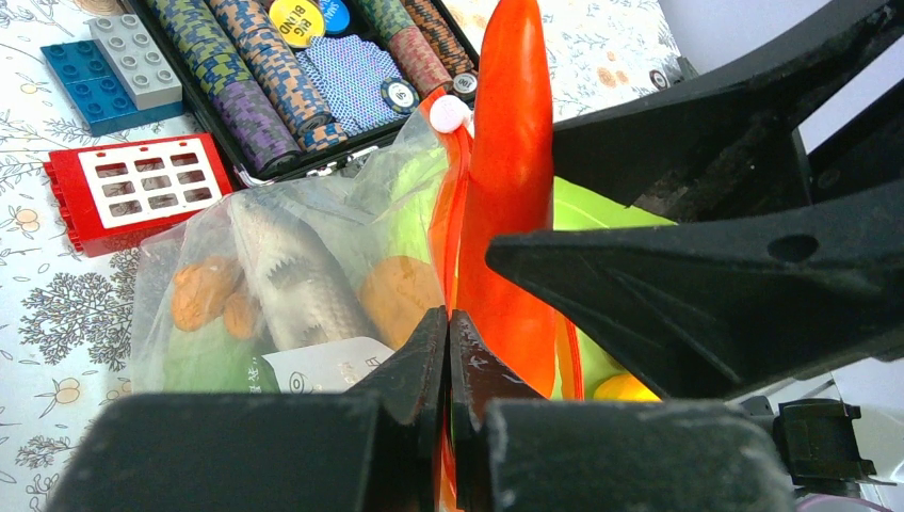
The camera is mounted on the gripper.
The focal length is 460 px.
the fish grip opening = 43 mm
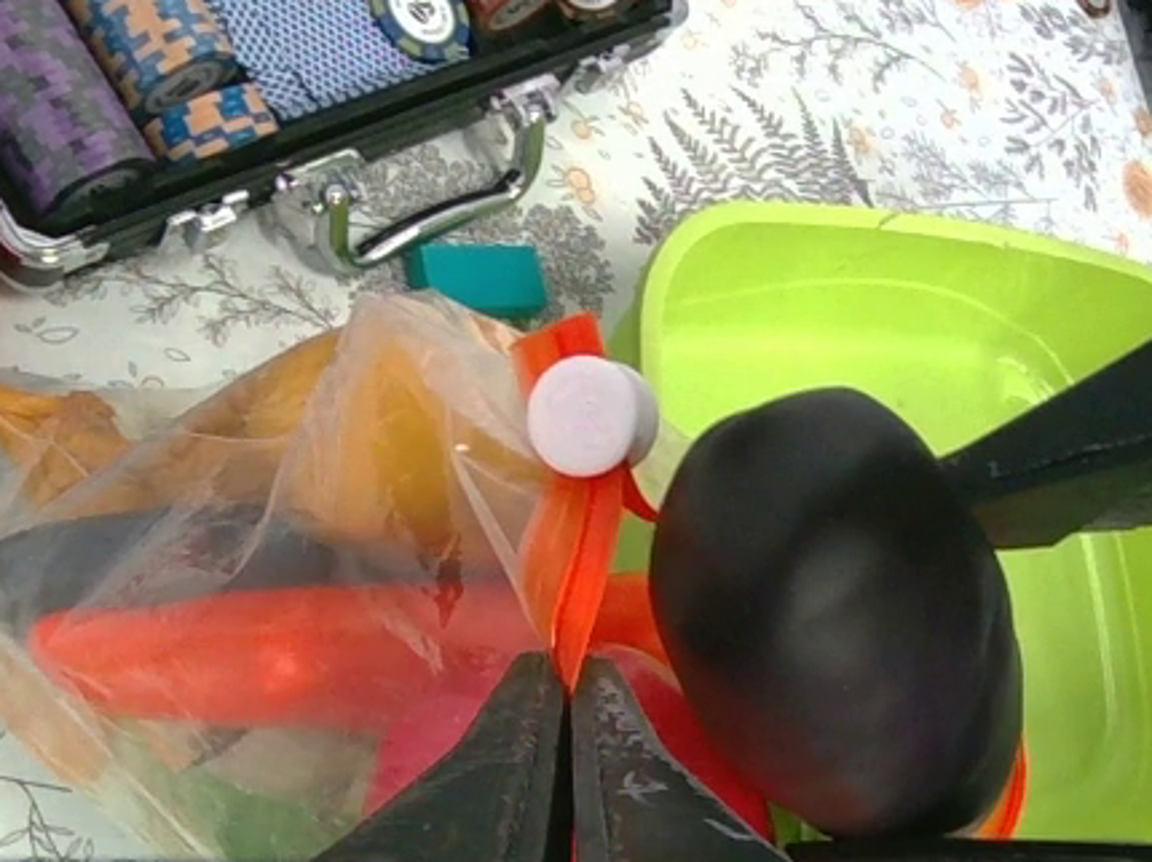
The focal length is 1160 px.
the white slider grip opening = 16 mm
